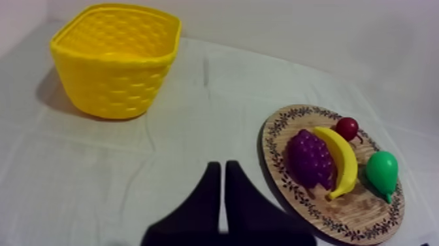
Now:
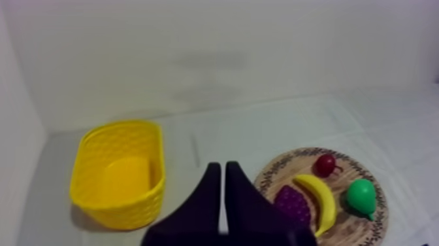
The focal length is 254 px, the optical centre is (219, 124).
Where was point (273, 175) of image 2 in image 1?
[289, 119]
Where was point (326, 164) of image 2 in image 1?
[349, 127]
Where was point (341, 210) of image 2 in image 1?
[358, 181]
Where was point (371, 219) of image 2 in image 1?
[388, 201]
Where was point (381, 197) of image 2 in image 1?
[398, 185]
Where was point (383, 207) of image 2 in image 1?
[400, 194]
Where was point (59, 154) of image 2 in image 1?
[52, 36]
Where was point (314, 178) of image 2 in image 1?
[336, 134]
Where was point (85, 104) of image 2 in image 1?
out of view
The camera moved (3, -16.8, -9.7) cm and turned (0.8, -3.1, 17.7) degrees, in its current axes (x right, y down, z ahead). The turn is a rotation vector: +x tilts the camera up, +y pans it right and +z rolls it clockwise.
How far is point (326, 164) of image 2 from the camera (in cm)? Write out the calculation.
In image 1: (349, 127)
Lens distortion: too large to triangulate
Depth by eye ~ 55.1 cm
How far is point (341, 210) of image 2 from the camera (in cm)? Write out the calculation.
In image 1: (358, 181)
Lens distortion: too large to triangulate
Depth by eye ~ 49.7 cm
